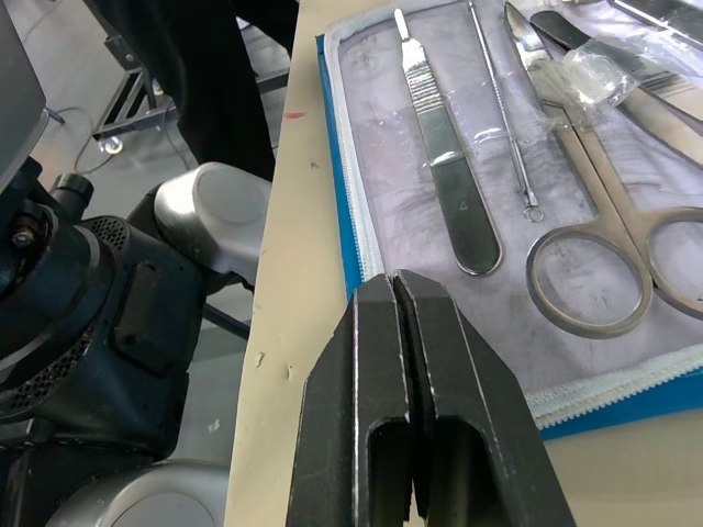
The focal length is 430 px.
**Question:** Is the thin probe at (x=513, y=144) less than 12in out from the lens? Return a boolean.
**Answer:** true

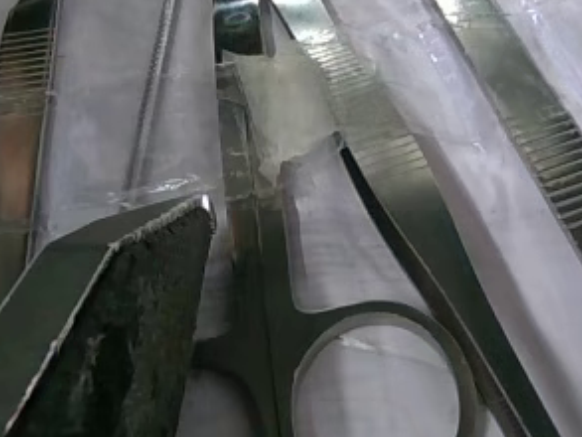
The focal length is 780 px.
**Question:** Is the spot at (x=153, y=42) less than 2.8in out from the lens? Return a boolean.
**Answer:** false

